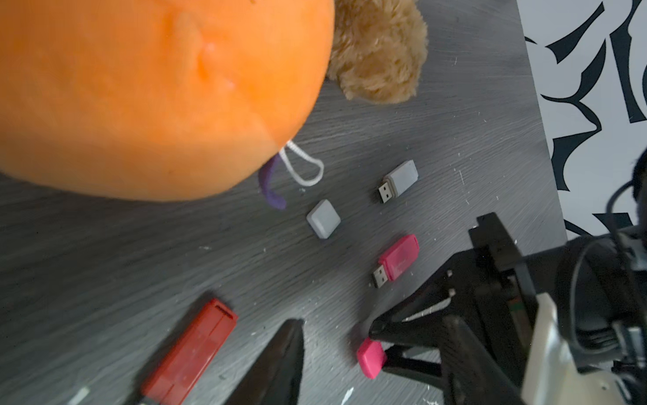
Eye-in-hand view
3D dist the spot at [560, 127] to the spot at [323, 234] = 0.66 m.
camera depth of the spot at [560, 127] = 0.56 m.
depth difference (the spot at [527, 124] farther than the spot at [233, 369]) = 0.32 m.
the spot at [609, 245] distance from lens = 0.14 m.
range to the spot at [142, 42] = 0.07 m.
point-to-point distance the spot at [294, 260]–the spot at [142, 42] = 0.14 m.
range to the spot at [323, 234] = 0.19 m.
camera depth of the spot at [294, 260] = 0.18 m.
